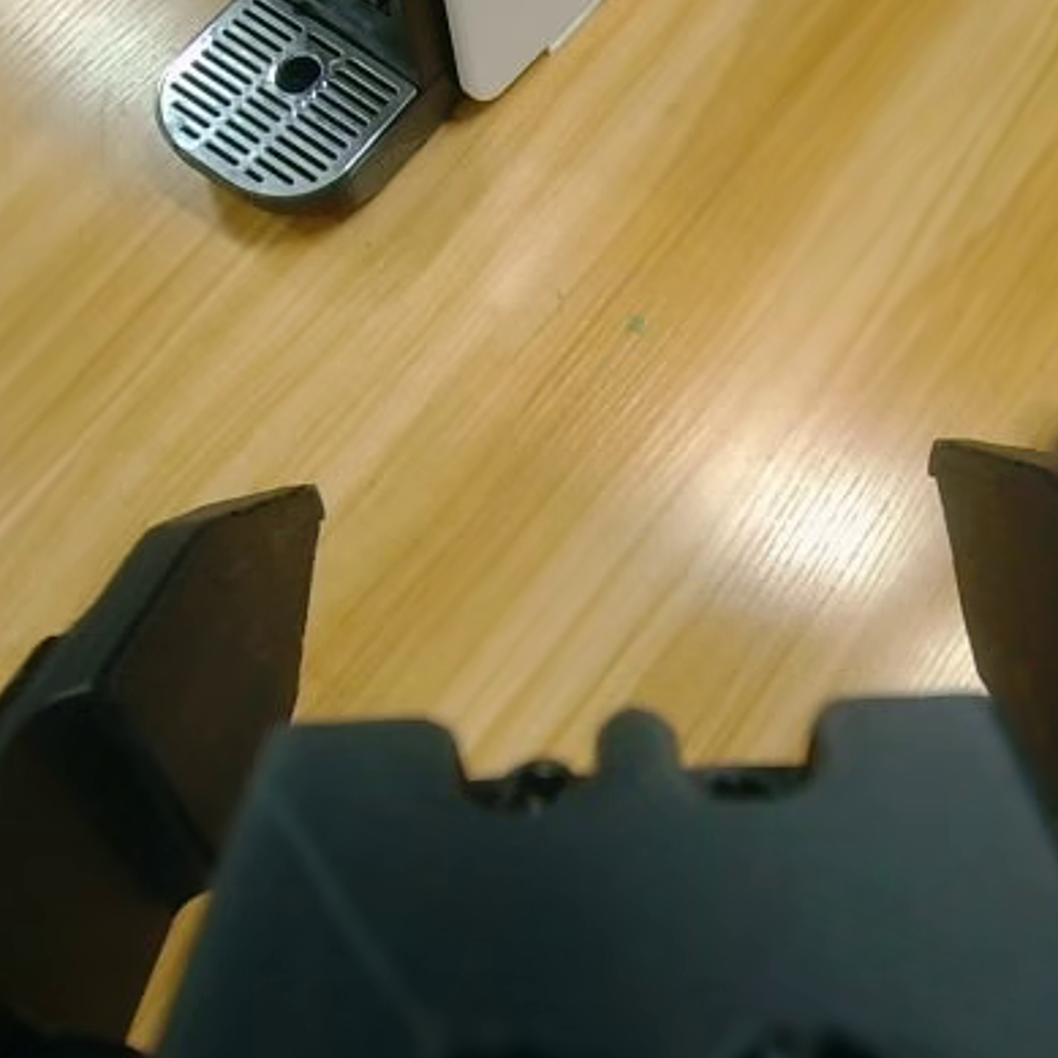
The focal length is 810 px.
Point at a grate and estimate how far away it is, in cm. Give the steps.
Position in the image: (270, 101)
Endpoints: (188, 49), (358, 162)
Size in pixels = √((358 − 188)² + (162 − 49)²) = 204 px
True size ≈ 8.1 cm
Depth = focal length × true size ÷ size in pixels = 810 × 8.1 ÷ 204 = 32.2 cm
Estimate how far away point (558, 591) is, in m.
0.302
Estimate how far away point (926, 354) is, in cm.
33.1
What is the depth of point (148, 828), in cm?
8.3
